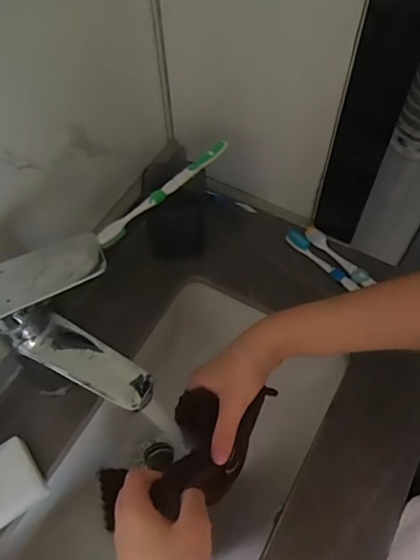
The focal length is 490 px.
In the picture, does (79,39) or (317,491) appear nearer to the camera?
(317,491)

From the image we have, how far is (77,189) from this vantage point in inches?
19.10

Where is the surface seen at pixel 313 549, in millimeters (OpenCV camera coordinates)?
(87, 228, 411)

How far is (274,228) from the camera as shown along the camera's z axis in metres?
0.596

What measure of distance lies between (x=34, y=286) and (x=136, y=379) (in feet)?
0.353

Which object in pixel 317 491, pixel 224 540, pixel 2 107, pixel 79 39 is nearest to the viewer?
pixel 317 491

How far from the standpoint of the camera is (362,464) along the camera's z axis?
449 millimetres

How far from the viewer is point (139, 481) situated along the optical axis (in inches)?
13.98

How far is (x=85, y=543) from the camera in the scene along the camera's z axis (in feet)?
1.685

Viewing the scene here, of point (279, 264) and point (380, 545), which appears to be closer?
point (380, 545)

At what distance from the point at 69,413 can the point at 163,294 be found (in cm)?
16.3

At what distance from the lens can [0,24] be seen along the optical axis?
0.546 metres

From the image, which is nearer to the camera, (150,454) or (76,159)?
(76,159)

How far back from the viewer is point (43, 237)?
0.466m

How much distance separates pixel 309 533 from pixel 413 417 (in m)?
0.145

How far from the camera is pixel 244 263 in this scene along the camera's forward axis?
0.566 m

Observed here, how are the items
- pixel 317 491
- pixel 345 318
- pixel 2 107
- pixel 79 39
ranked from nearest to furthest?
pixel 345 318
pixel 317 491
pixel 79 39
pixel 2 107

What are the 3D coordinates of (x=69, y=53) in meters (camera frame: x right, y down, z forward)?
(-0.163, -0.263, 0.573)

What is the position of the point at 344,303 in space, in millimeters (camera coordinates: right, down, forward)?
(109, 19, 394)

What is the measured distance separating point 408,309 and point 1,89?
53.6 cm

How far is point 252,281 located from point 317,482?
0.224m

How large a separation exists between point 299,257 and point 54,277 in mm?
310

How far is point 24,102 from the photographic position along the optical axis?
62.3 cm
